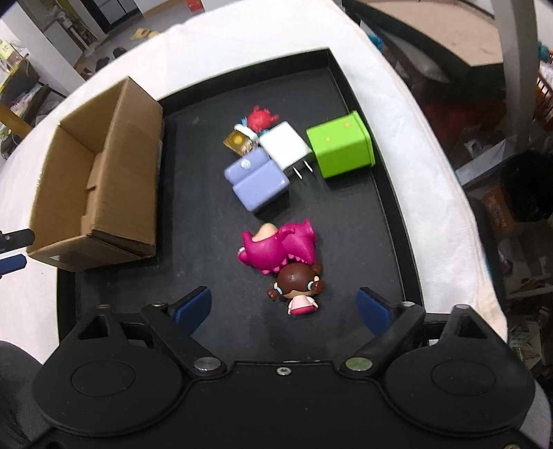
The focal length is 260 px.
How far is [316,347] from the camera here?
19.1 cm

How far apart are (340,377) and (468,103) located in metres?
0.54

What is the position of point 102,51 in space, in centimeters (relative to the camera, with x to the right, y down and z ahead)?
(-168.9, -165.7, 151.1)

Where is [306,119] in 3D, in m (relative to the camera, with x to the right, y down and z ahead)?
(0.024, -0.116, 0.254)

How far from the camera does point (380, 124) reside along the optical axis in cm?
23.1

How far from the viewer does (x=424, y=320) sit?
80 mm

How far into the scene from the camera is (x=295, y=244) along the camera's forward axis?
0.635 ft

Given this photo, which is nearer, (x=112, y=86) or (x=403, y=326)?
(x=403, y=326)

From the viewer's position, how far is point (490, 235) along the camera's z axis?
0.40 m

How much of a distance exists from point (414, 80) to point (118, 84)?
40.4cm

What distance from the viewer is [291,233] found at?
0.20 m

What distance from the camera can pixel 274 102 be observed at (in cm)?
26.9

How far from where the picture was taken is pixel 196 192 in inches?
10.03

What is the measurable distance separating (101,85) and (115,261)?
19.58 inches

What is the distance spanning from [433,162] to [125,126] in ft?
0.98

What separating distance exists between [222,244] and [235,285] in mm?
40

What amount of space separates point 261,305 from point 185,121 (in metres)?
0.24

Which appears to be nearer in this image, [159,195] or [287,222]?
[287,222]

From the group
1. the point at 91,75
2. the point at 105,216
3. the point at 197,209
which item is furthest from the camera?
the point at 91,75

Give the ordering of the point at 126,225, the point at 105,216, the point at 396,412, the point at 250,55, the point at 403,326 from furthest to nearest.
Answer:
the point at 250,55, the point at 126,225, the point at 105,216, the point at 403,326, the point at 396,412

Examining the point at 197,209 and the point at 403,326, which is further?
the point at 197,209

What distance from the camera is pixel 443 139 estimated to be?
0.46 metres

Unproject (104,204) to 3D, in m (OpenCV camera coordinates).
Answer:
(-0.145, -0.020, 0.171)
